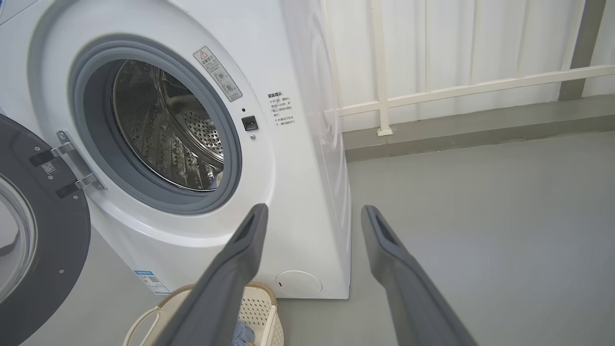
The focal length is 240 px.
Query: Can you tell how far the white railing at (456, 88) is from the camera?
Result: It's 0.953 m away.
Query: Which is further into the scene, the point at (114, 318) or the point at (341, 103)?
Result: Farther: the point at (341, 103)
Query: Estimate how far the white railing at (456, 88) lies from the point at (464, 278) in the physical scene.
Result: Close to 0.769 m.
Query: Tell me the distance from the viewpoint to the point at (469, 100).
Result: Approximately 1.031 m.
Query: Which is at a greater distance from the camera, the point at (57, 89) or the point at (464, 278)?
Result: It would be the point at (464, 278).
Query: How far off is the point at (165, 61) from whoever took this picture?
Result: Estimated at 0.334 m.
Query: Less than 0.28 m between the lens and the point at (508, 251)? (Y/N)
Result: N
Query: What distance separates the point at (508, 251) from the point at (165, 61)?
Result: Straight line: 0.812 m.
